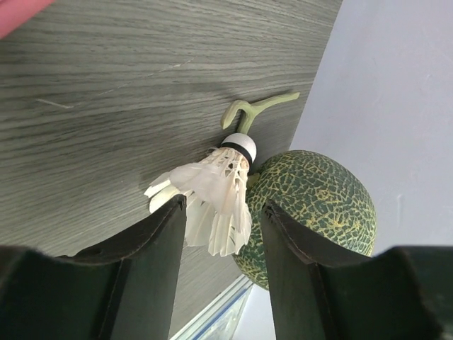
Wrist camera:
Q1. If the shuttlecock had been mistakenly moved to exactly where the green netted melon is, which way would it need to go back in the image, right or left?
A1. left

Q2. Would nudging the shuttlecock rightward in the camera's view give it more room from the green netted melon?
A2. no

